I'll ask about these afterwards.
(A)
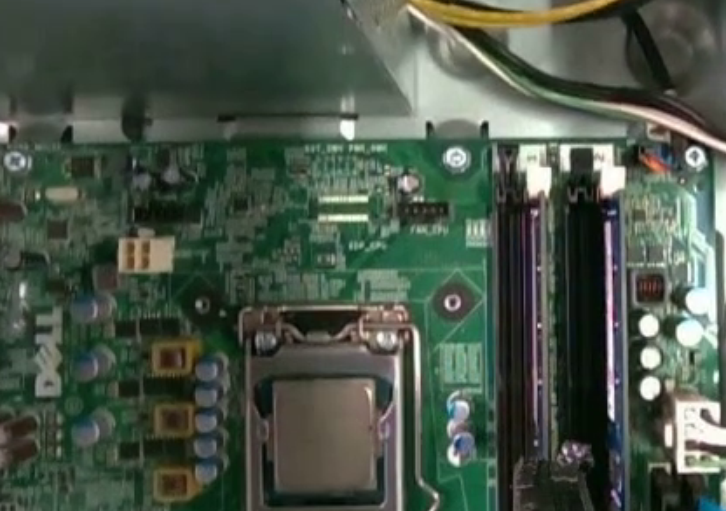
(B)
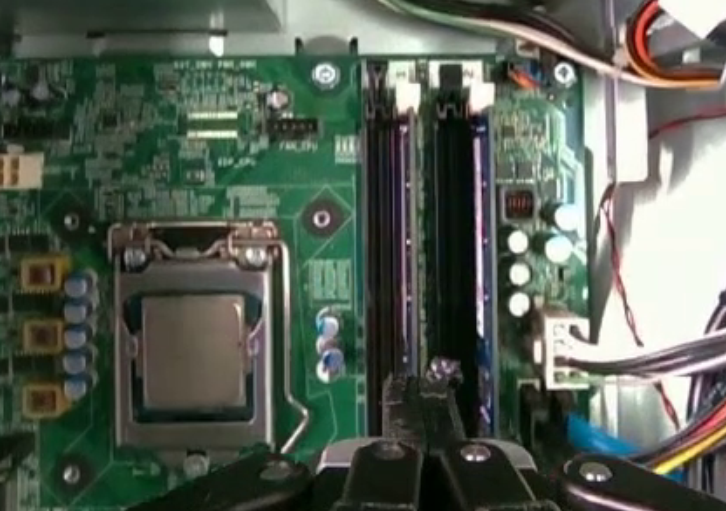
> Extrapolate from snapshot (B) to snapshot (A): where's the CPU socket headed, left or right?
right
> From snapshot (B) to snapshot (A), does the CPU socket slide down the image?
yes
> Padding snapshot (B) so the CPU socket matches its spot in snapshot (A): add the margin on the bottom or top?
top
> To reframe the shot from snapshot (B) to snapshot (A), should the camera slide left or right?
left
